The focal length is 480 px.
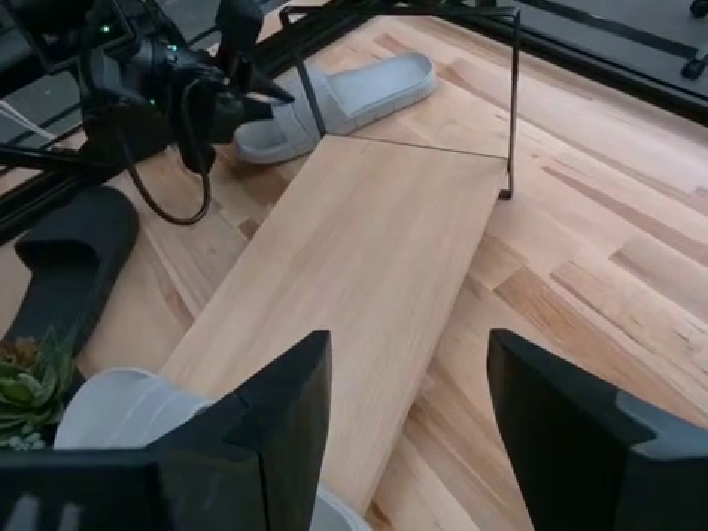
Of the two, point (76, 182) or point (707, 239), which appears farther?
point (76, 182)

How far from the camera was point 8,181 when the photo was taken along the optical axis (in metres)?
0.694

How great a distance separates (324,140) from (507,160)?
0.190 m

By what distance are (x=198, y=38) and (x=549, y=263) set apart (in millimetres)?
409

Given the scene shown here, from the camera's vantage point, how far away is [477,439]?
1.120ft

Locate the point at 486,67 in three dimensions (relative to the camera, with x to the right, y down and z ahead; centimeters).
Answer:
(16.5, -24.5, 59.5)

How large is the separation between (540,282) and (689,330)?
0.368ft

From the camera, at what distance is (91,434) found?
1.076 feet

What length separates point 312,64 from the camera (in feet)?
2.296

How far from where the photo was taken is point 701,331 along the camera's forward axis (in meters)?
0.347

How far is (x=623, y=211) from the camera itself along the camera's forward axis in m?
0.423

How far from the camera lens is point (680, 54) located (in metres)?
1.863

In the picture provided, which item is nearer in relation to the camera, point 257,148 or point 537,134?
point 537,134

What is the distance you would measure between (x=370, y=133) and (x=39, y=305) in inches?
15.67

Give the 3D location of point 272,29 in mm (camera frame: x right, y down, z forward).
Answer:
(-131, -380, 780)

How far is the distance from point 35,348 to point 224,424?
391 mm

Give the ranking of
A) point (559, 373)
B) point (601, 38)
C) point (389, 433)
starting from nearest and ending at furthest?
point (559, 373), point (389, 433), point (601, 38)

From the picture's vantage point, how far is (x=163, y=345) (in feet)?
1.515

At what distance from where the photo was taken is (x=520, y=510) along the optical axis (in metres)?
0.309

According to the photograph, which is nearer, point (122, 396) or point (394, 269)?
point (122, 396)

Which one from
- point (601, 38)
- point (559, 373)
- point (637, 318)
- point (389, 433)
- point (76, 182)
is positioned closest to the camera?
point (559, 373)

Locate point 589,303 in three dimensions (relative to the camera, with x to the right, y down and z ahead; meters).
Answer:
(0.189, 0.031, 0.381)

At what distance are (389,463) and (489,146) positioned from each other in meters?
0.338
